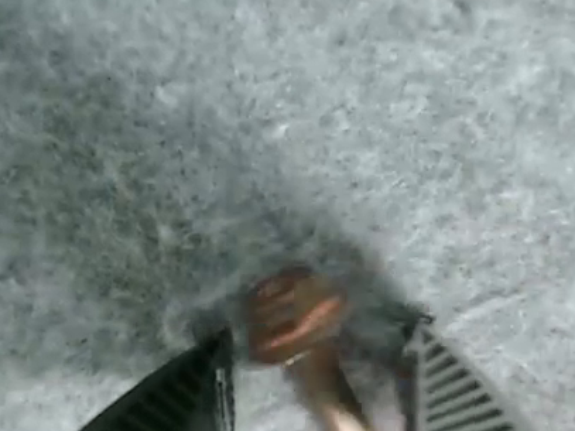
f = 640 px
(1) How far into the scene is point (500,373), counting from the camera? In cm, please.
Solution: ~12.2 centimetres
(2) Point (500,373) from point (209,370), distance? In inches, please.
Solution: ~2.2 inches
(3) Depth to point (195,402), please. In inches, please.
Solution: ~4.1 inches
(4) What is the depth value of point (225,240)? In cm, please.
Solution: ~11.3 centimetres
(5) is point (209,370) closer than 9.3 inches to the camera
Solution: yes
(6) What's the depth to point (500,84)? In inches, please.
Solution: ~4.6 inches
